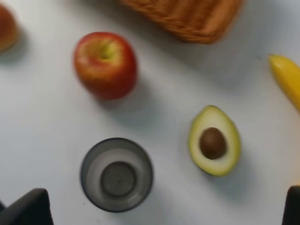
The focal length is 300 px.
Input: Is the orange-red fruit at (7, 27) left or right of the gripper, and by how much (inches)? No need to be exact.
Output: Left 7in
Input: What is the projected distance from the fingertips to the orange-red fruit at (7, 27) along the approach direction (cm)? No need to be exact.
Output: 29cm
